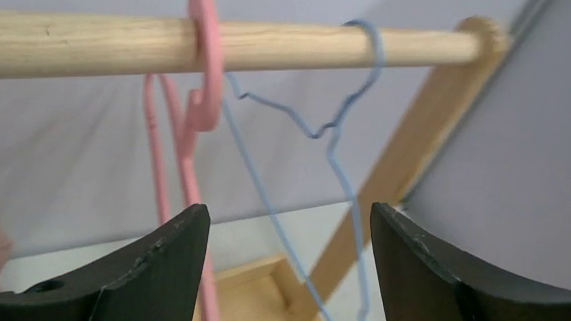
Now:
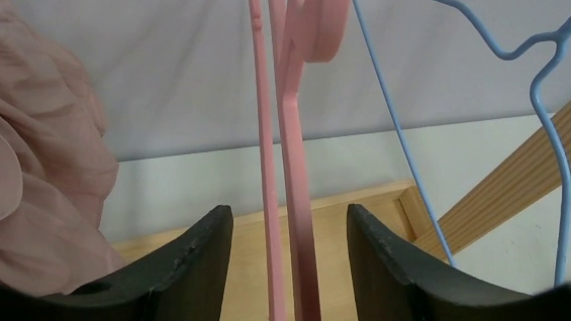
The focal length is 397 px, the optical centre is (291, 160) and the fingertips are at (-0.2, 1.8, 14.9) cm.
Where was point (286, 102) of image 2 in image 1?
[186, 161]
